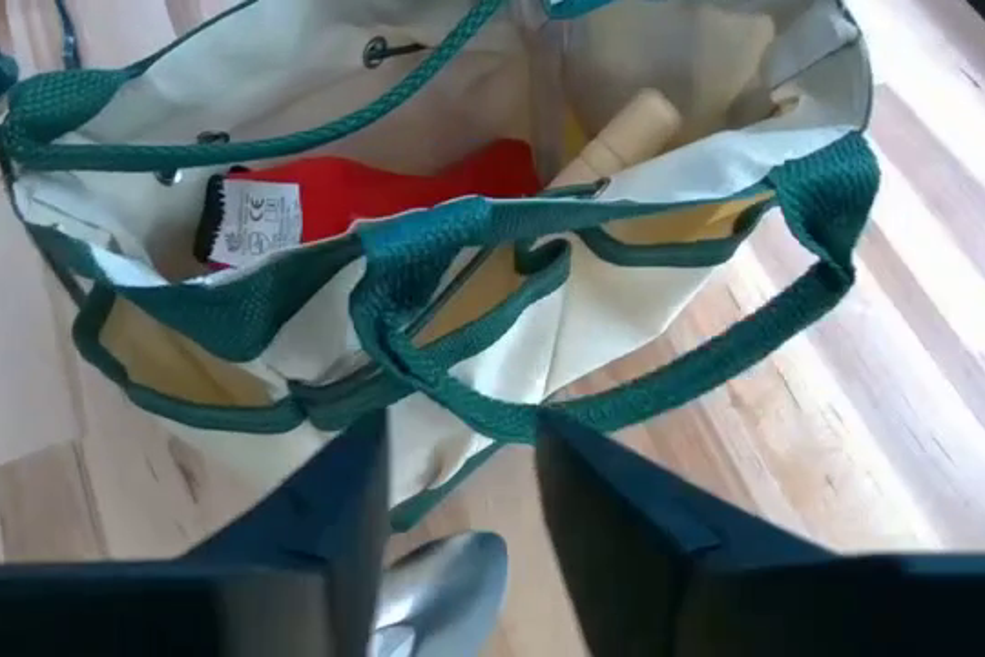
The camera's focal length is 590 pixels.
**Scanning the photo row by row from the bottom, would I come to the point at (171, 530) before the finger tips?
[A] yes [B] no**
A

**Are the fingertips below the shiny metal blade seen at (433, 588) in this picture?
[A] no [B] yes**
A

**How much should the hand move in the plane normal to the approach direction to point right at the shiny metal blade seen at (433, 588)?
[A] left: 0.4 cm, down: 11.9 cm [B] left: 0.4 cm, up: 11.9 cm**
A

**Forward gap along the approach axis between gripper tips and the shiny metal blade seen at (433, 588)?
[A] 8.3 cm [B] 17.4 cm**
A

